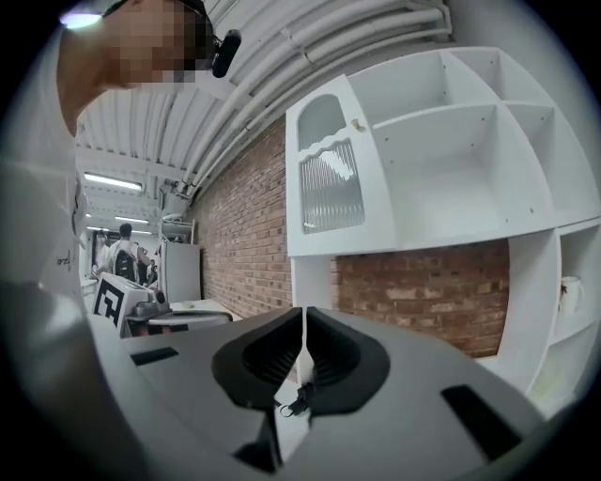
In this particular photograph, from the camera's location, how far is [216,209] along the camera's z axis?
1.718 meters

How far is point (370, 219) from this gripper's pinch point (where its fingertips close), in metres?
0.255

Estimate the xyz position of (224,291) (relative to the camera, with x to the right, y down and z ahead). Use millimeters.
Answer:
(-857, 558, 1385)

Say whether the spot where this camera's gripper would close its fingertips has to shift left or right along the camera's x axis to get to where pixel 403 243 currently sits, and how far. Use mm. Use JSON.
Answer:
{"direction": "right", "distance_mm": 211}

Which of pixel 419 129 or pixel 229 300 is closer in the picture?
pixel 419 129

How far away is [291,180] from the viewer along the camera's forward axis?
44.8cm

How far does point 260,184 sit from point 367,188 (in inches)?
40.57

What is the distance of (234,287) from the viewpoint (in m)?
1.254

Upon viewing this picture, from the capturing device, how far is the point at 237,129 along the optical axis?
1144 mm

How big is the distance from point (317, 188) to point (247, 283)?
1.023 metres

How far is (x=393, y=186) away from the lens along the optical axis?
0.471m

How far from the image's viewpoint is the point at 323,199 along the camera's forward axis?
1.227 ft

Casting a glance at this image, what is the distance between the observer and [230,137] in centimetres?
123.3

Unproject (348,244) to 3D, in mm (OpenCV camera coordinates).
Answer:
(102, 10, 315)

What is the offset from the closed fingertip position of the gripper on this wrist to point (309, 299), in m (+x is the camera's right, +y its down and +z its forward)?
(0.026, 0.150, 0.363)

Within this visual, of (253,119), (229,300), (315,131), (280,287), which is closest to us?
(315,131)

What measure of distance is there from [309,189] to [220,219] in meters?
1.588

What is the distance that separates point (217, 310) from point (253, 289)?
24.68 inches

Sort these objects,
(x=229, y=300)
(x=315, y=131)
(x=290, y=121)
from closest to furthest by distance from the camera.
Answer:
(x=315, y=131)
(x=290, y=121)
(x=229, y=300)

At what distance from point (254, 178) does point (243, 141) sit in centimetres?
63.3

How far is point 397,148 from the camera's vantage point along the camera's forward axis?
36.2 cm

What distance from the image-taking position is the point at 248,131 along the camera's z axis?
48.32 inches

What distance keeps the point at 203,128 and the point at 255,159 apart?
1.092 m

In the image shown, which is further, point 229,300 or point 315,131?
point 229,300

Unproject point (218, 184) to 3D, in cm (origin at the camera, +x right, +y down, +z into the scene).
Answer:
(-122.8, -80.1, 179.5)

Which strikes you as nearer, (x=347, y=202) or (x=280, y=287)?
(x=347, y=202)

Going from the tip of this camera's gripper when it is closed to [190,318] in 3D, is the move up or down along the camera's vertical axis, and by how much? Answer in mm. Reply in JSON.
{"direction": "down", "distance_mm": 42}
